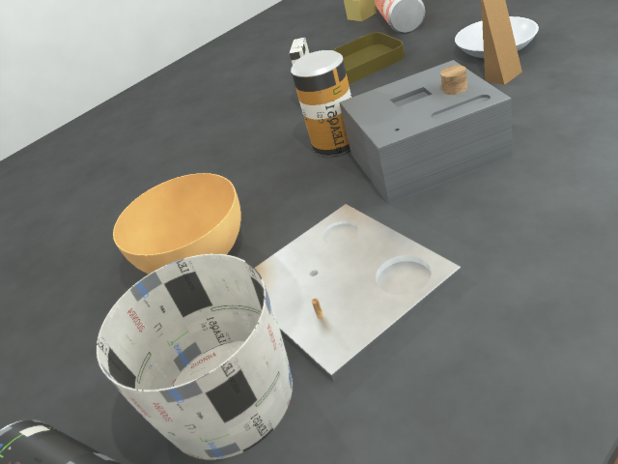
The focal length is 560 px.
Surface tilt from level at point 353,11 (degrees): 90°
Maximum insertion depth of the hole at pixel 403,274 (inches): 0.3 in
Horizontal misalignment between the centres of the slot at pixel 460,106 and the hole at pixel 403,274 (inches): 7.7 in
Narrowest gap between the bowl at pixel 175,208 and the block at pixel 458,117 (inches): 6.1 in
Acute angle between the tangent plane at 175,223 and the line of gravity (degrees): 39°
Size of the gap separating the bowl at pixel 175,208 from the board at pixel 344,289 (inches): 1.2 in
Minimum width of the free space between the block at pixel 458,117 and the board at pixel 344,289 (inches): 1.3 in
